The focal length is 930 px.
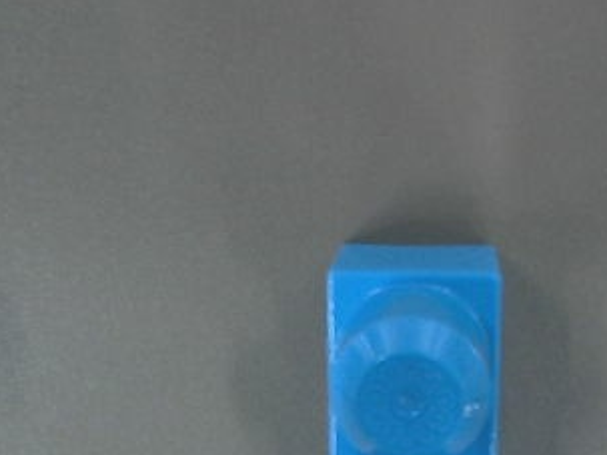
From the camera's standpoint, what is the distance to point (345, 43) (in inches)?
7.09

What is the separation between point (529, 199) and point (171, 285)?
0.076m

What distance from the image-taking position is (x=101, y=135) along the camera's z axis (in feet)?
0.630

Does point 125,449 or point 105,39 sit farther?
point 125,449

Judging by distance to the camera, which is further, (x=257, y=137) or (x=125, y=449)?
(x=125, y=449)

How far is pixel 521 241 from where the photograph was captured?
0.185m

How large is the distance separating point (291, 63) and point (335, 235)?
1.42 inches

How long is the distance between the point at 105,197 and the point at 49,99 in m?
0.023

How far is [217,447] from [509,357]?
0.065m

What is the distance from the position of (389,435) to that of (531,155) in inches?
2.46

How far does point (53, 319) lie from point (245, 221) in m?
0.047

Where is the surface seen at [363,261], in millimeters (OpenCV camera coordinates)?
(11, 6, 177)

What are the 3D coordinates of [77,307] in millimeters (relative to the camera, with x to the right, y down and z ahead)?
(-47, 17, 202)

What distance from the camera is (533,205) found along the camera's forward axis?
183 mm

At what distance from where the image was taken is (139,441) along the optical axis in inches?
8.19

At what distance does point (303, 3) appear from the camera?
0.588ft

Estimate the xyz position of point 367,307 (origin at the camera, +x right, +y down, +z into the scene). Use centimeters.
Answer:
(1.1, 1.4, 16.7)

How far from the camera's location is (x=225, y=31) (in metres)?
0.183

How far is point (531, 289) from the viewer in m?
0.187

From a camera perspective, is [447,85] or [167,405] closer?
[447,85]

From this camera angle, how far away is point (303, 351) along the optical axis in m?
0.198
